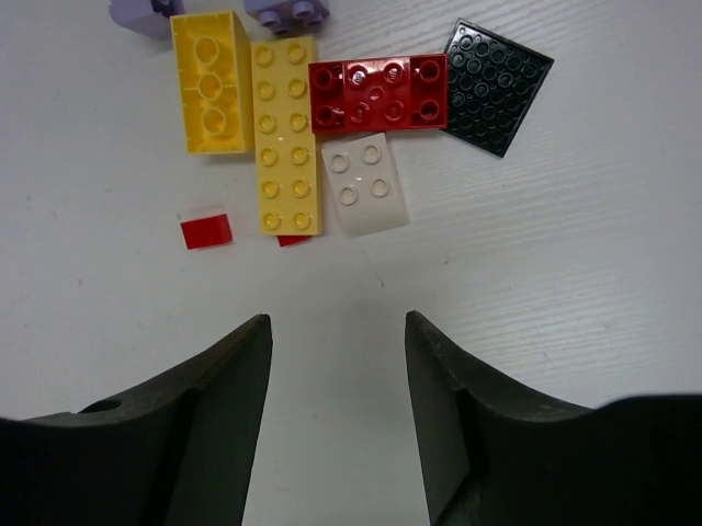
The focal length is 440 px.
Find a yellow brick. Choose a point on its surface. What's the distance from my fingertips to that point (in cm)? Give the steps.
Where the fingertips would meet: pixel (338, 322), depth ≈ 14.9 cm
Yellow brick: pixel (211, 41), depth ≈ 20.1 cm
Forward = object depth - fingertip depth = 20.1 - 14.9 = 5.2 cm
Right of the fingertips ≈ -6.1 cm
Down from the fingertips ≈ -12.4 cm
Straight-line distance = √(forward² + right² + down²) = √(5.2² + (-6.1)² + (-12.4)²) = 14.8 cm
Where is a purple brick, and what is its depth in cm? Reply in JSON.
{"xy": [276, 15], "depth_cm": 18.8}
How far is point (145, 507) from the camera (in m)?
0.062
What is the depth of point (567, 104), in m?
0.200
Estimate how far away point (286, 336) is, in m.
0.259
